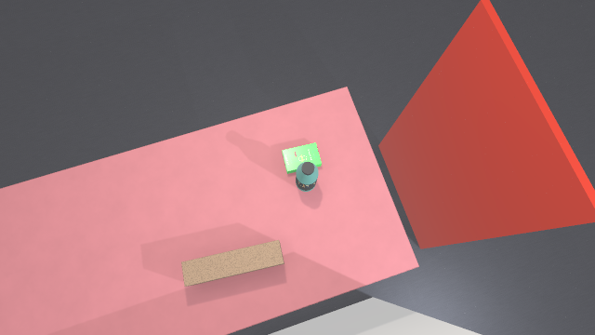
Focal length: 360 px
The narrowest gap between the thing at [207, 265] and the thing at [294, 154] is 0.184 meters.
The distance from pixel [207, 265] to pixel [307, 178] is 0.312 meters.
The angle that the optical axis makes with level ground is 74 degrees.
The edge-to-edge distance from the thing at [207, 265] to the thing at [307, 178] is 0.148 meters.
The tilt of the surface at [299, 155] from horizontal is 0 degrees.
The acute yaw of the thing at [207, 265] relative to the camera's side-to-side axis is 13 degrees.
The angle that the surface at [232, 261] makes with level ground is 0 degrees.
